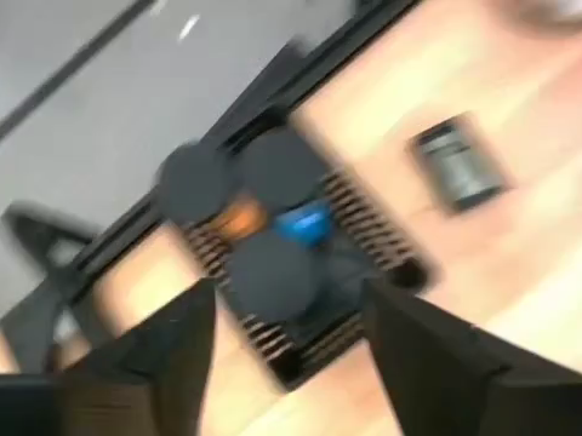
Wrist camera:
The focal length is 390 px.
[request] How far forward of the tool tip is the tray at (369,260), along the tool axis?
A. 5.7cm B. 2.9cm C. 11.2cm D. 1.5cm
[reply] C
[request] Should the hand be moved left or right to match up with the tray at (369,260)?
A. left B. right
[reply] B
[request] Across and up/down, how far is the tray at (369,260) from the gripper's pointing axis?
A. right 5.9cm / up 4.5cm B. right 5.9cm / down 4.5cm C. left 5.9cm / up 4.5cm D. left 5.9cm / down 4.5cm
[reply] B
